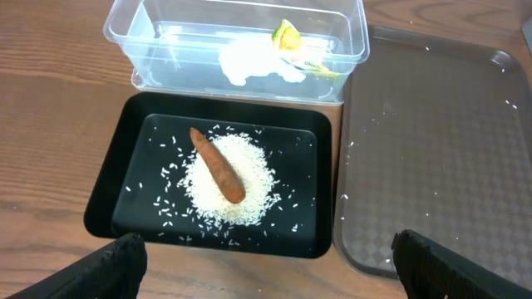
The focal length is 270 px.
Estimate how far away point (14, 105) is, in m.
0.389
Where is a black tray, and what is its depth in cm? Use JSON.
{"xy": [160, 116], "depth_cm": 38.6}
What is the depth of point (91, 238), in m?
0.319
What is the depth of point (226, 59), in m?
0.350
